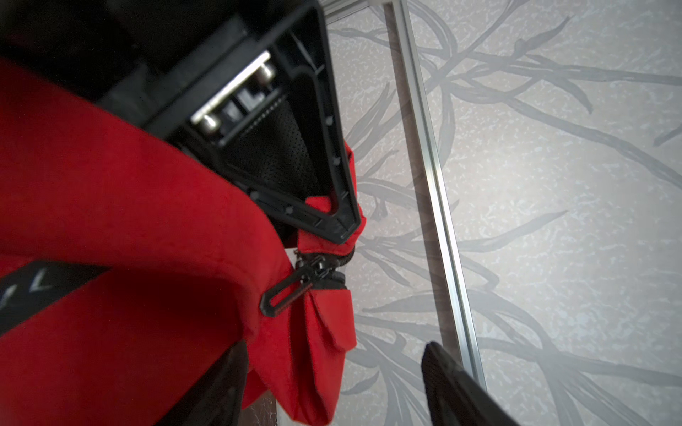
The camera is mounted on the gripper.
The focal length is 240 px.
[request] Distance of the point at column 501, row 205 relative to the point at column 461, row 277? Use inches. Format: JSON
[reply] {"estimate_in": 6.2}
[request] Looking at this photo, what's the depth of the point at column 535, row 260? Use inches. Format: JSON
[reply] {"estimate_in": 16.9}
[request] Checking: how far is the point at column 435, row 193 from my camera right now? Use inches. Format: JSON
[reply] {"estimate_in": 18.2}
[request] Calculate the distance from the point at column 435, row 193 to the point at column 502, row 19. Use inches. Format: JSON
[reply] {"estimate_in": 15.0}
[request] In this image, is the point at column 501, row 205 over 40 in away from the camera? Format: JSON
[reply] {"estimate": false}
